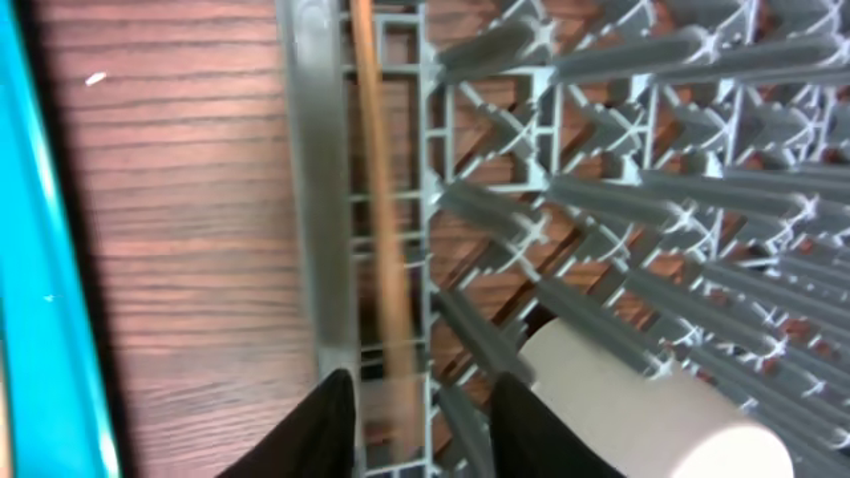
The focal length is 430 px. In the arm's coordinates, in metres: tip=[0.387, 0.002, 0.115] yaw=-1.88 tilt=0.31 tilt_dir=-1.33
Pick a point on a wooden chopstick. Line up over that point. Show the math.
Wooden chopstick: pixel (379, 252)
Going straight down, the gripper lands at: (357, 251)
Error right in the image ≈ 0.010 m
Error up in the image ≈ -0.001 m
Image right, in the arm's axes = (cos(yaw), sin(yaw)) = (cos(-1.88), sin(-1.88)) = (-0.304, -0.953)
Image up, in the arm's axes = (-sin(yaw), cos(yaw)) = (0.953, -0.304)
Move = error right × image right + error up × image up = 0.010 × (-0.304, -0.953) + (-0.001) × (0.953, -0.304) = (-0.004, -0.009) m
New position = tip + move = (0.387, 0.002) + (-0.004, -0.009) = (0.383, -0.007) m
Distance to move = √((-0.004)² + (-0.009)²) = 0.010 m
Already lined up (within 0.02 m)? 0.010 < 0.02, so yes
